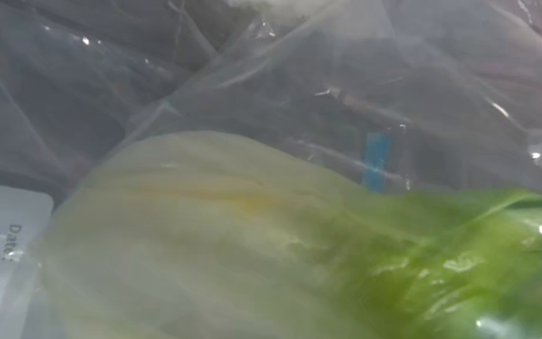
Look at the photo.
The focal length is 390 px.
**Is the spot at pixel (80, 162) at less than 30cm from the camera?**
Yes

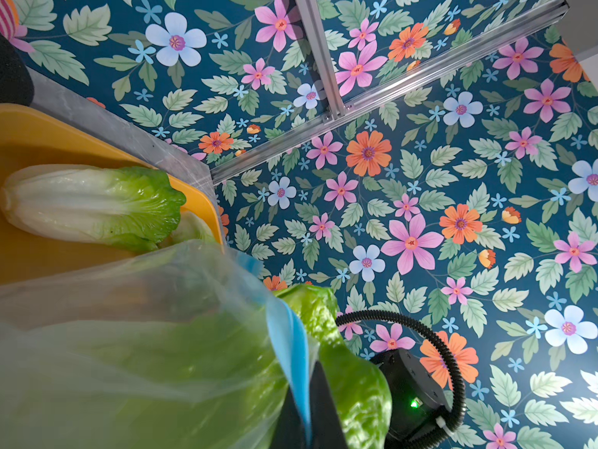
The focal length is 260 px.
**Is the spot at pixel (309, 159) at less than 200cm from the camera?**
Yes

